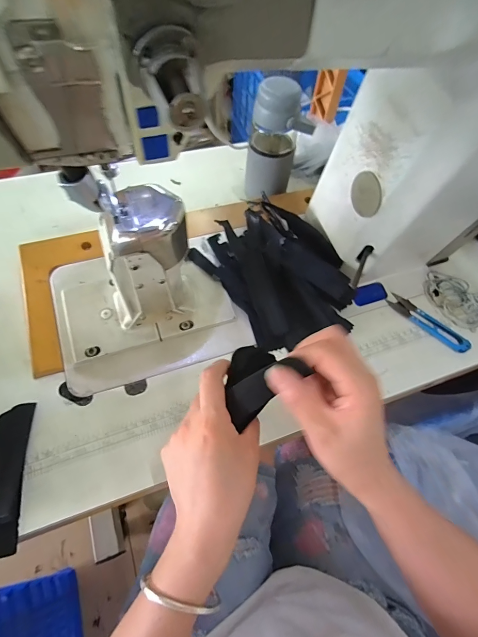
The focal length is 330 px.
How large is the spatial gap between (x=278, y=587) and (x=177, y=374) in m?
0.30

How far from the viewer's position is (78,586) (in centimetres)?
91.4

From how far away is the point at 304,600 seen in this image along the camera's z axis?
1.275ft

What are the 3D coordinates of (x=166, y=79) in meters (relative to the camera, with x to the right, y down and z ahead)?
(-0.028, -0.093, 0.129)

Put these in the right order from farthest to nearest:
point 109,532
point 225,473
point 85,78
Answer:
1. point 109,532
2. point 225,473
3. point 85,78

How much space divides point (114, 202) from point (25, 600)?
831 mm

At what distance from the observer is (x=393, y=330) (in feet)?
1.46

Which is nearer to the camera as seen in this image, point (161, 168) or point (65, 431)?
point (65, 431)

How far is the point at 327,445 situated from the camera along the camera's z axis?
0.792 ft

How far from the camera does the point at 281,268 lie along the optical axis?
1.430 ft

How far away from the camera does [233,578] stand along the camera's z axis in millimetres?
391

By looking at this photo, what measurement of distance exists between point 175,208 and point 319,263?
22.3cm

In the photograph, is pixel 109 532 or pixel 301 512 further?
pixel 109 532

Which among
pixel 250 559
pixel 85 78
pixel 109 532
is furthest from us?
pixel 109 532

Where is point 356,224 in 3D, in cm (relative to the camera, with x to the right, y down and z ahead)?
(13.8, -11.1, 38.8)

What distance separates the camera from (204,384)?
10.94 inches

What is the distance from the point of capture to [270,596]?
0.40 metres

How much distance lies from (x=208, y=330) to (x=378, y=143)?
274 millimetres

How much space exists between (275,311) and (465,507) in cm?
43.5

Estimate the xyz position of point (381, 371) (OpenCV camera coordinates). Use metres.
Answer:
(0.179, 0.066, 0.414)

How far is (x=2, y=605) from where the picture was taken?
593 mm

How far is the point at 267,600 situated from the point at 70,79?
1.655 feet

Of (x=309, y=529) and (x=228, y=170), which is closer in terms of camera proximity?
(x=309, y=529)
